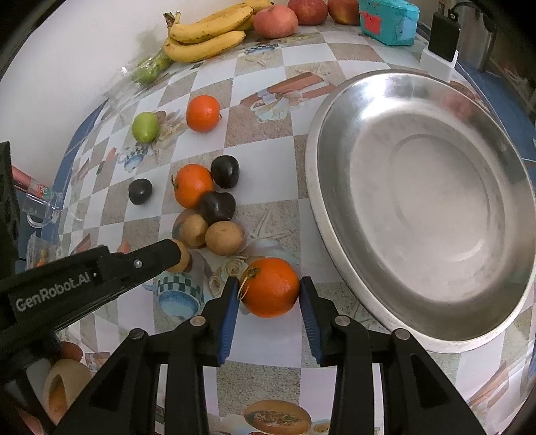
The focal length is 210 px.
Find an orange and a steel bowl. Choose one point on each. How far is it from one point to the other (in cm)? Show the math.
Orange: at (270, 290), depth: about 10.6 cm
Steel bowl: at (421, 195), depth: about 12.4 cm
Gap across the image: about 13.1 cm
Depth gap = 12.4 - 10.6 = 1.8 cm
Distance = sqrt(gap across the image^2 + depth gap^2) = sqrt(13.1^2 + 1.8^2) = 13.2 cm
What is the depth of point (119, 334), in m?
0.17
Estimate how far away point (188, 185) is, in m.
0.15
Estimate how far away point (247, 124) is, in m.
0.18
